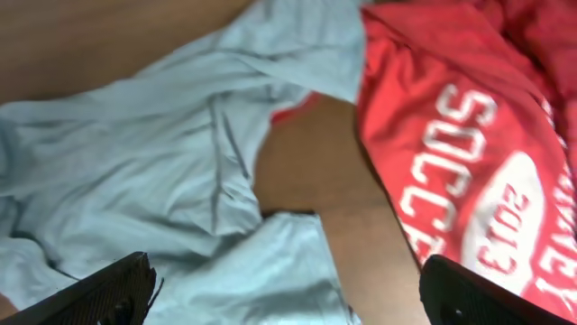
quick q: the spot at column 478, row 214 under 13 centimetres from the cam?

No.

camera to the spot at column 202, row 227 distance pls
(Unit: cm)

About 31.8 centimetres.

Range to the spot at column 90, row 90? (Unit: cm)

About 34.7 centimetres.

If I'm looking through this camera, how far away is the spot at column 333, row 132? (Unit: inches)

About 12.7 inches.

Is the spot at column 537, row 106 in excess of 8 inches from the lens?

Yes.

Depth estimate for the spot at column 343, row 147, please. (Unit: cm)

About 32.1 centimetres.

